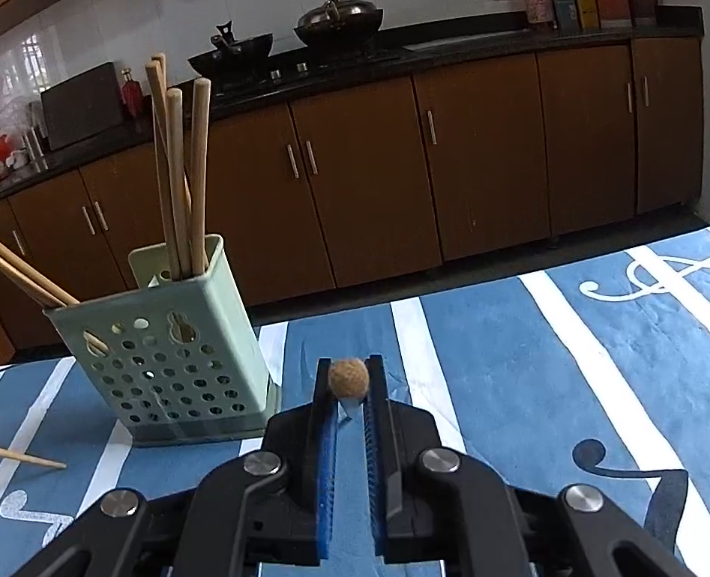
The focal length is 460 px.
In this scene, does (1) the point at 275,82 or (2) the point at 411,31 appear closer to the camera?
(1) the point at 275,82

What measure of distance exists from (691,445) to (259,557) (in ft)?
0.918

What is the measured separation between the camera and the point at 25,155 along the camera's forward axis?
1674mm

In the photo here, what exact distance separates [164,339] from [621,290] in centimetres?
37.8

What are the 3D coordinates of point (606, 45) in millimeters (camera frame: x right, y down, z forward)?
(814, -765, 1176)

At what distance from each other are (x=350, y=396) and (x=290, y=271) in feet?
4.748

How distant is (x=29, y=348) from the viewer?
164.7cm

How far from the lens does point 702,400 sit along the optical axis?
0.248 m

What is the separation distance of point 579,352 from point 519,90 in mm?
1185

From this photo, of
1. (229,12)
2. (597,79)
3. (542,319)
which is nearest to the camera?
(542,319)

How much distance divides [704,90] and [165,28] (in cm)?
214.2

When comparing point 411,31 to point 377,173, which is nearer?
point 377,173

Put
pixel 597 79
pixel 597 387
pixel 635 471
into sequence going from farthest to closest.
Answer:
pixel 597 79
pixel 597 387
pixel 635 471

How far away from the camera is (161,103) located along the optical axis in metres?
0.177

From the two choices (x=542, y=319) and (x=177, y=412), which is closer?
(x=177, y=412)

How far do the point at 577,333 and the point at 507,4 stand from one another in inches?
70.33

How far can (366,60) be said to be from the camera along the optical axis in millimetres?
1341

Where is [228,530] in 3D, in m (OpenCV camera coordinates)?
(-0.020, 0.038, 0.064)

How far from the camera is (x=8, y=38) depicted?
1.474m

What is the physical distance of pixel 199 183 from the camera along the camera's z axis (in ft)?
0.681

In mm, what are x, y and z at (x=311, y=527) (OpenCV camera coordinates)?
(-7, 40, 70)

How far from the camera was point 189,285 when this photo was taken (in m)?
0.251

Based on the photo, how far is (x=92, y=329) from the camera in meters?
0.266
